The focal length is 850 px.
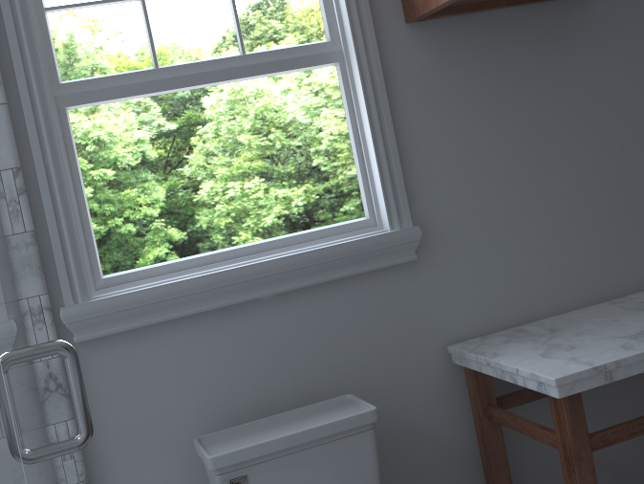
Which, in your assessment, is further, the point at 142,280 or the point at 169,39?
the point at 169,39

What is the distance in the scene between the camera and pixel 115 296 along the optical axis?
7.09ft

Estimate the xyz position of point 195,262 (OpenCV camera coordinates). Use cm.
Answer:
(-35, 6, 231)

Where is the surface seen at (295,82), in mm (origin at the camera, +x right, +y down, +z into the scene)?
(-464, -2805, 14824)

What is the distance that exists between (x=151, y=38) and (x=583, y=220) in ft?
4.65

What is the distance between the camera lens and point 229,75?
233 centimetres

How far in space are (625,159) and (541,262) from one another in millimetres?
445

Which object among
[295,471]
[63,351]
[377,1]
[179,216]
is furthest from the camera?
[179,216]

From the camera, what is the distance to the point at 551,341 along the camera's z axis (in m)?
2.34

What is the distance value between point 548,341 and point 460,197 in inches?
19.1

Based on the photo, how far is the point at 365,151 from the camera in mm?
2450

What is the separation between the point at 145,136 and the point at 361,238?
41.5 ft

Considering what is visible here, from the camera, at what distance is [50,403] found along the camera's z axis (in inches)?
73.5

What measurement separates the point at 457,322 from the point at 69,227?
3.76ft

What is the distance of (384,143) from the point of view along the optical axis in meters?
2.42

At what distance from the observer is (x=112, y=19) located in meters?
14.7

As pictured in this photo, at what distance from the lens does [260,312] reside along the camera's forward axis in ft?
7.66

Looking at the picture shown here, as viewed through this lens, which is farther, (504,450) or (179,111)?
(179,111)

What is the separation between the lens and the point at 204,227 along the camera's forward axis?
14437 mm

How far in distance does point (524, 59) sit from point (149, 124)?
41.2ft

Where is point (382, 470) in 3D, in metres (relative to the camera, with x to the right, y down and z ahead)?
(0.17, 0.65, 2.46)

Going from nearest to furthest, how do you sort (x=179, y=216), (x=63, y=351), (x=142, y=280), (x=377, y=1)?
(x=63, y=351)
(x=142, y=280)
(x=377, y=1)
(x=179, y=216)

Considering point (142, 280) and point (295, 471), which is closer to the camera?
point (295, 471)
